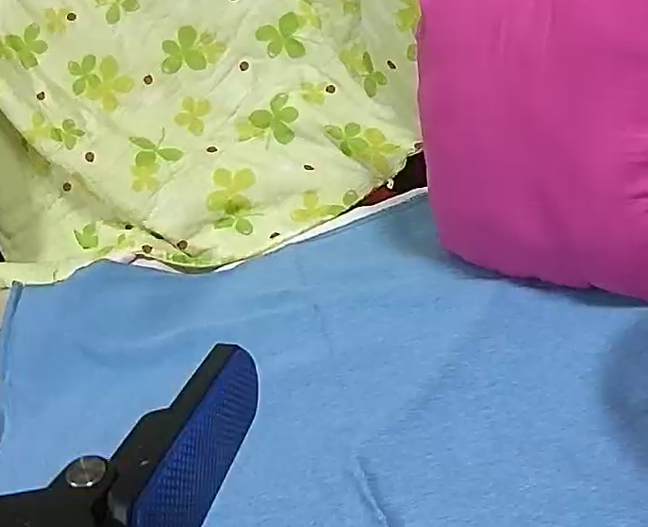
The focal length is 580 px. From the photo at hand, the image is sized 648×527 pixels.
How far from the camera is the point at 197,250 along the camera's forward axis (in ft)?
3.343

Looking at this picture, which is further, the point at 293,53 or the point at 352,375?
the point at 293,53

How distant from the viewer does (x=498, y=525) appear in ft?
1.274

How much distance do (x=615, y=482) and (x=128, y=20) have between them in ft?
3.614

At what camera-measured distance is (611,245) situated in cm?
48.6

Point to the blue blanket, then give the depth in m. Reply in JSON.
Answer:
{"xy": [428, 441], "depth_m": 0.486}

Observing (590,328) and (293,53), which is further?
(293,53)

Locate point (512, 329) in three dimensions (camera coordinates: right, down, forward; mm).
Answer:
(192, 71, 572)

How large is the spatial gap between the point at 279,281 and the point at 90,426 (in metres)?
0.335

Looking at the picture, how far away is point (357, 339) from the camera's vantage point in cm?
64.4

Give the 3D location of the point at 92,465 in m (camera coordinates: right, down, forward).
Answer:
(-0.040, 0.033, 0.087)

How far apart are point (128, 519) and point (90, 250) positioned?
3.616ft

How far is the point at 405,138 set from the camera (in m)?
1.040

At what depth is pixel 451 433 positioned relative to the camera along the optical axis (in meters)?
0.485

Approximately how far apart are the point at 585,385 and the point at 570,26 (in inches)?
12.84

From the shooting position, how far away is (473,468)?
0.443m

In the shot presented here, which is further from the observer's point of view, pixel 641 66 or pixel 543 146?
pixel 543 146

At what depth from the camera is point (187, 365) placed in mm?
715
